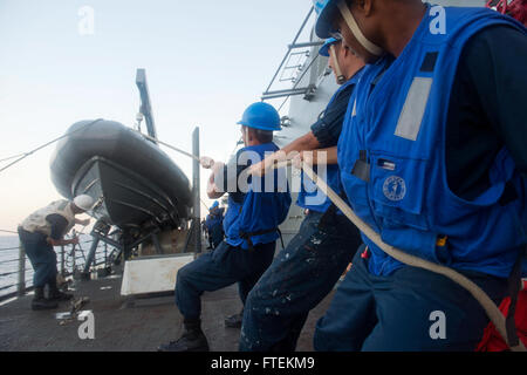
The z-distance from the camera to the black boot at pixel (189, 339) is 2.27 m.
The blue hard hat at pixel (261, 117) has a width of 0.24 m.
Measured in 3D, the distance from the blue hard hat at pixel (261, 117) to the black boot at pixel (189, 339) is 1.54 m.
